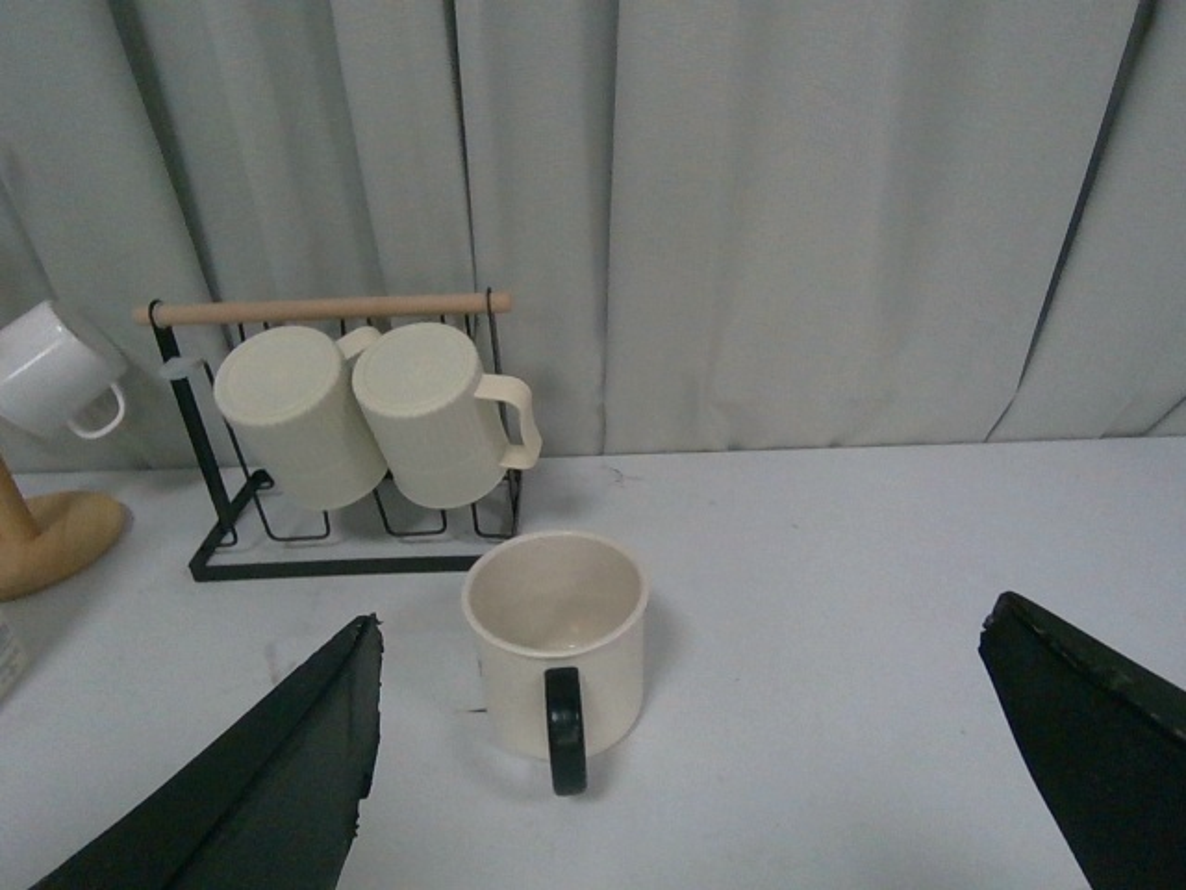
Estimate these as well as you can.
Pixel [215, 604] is 0 mm above the table.
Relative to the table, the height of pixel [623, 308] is 145 mm.
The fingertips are 264 mm off the table.
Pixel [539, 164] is 249 mm above the table.
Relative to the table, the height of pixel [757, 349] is 103 mm.
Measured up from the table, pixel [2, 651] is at 23 mm.
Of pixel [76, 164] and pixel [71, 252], pixel [71, 252] is lower.
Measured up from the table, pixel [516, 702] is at 47 mm.
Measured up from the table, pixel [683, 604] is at 0 mm.
